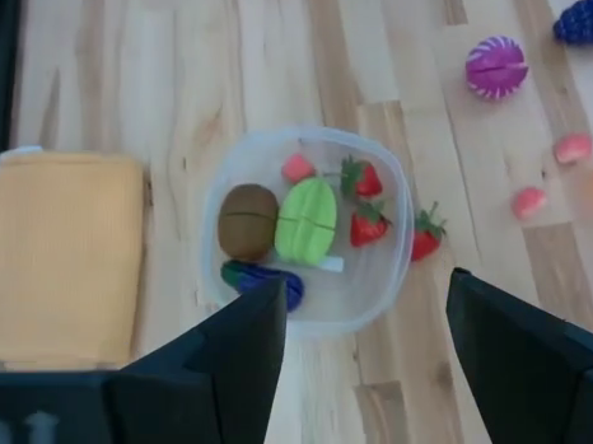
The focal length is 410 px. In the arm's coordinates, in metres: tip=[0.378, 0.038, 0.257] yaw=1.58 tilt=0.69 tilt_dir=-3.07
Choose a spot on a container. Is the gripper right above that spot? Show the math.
Container: pixel (349, 295)
Going straight down, the gripper lands at: (355, 342)
Offset right in the image ≈ -0.005 m
Offset up in the image ≈ 0.039 m
Image right, in the arm's axes = (cos(yaw), sin(yaw)) = (cos(1.58), sin(1.58)) = (-0.009, 1.000)
Image up, in the arm's axes = (-sin(yaw), cos(yaw)) = (-1.000, -0.009)
Move = offset right · image right + offset up · image up = -0.005 · (-0.009, 1.000) + 0.039 · (-1.000, -0.009) = (-0.039, -0.005) m
Target = tip + move = (0.378, 0.038) + (-0.039, -0.005) = (0.339, 0.033) m
Distance to move = √((-0.039)² + (-0.005)²) = 0.039 m
Lined up (within 0.02 m)? 0.039 ≥ 0.02, so no
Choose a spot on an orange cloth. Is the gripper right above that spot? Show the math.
Orange cloth: pixel (51, 316)
Going straight down, the gripper lands at: (355, 342)
Offset right in the image ≈ -0.250 m
Offset up in the image ≈ 0.018 m
Image right, in the arm's axes = (cos(yaw), sin(yaw)) = (cos(1.58), sin(1.58)) = (-0.009, 1.000)
Image up, in the arm's axes = (-sin(yaw), cos(yaw)) = (-1.000, -0.009)
Move = offset right · image right + offset up · image up = -0.250 · (-0.009, 1.000) + 0.018 · (-1.000, -0.009) = (-0.016, -0.250) m
Target = tip + move = (0.378, 0.038) + (-0.016, -0.250) = (0.362, -0.212) m
Distance to move = √((-0.016)² + (-0.250)²) = 0.251 m
Lined up (within 0.02 m)? 0.251 ≥ 0.02, so no
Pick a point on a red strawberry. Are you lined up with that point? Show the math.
Red strawberry: pixel (368, 222)
Going straight down, the gripper lands at: (355, 342)
Offset right in the image ≈ 0.013 m
Offset up in the image ≈ 0.095 m
Image right, in the arm's axes = (cos(yaw), sin(yaw)) = (cos(1.58), sin(1.58)) = (-0.009, 1.000)
Image up, in the arm's axes = (-sin(yaw), cos(yaw)) = (-1.000, -0.009)
Move = offset right · image right + offset up · image up = 0.013 · (-0.009, 1.000) + 0.095 · (-1.000, -0.009) = (-0.095, 0.012) m
Target = tip + move = (0.378, 0.038) + (-0.095, 0.012) = (0.283, 0.050) m
Distance to move = √((-0.095)² + 0.012²) = 0.096 m
Lined up (within 0.02 m)? 0.096 ≥ 0.02, so no
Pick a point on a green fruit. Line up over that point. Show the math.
Green fruit: pixel (306, 223)
Going straight down, the gripper lands at: (355, 342)
Offset right in the image ≈ -0.038 m
Offset up in the image ≈ 0.090 m
Image right, in the arm's axes = (cos(yaw), sin(yaw)) = (cos(1.58), sin(1.58)) = (-0.009, 1.000)
Image up, in the arm's axes = (-sin(yaw), cos(yaw)) = (-1.000, -0.009)
Move = offset right · image right + offset up · image up = -0.038 · (-0.009, 1.000) + 0.090 · (-1.000, -0.009) = (-0.090, -0.039) m
Target = tip + move = (0.378, 0.038) + (-0.090, -0.039) = (0.288, -0.001) m
Distance to move = √((-0.090)² + (-0.039)²) = 0.098 m
Lined up before the move (within 0.02 m)? 0.098 ≥ 0.02, so no
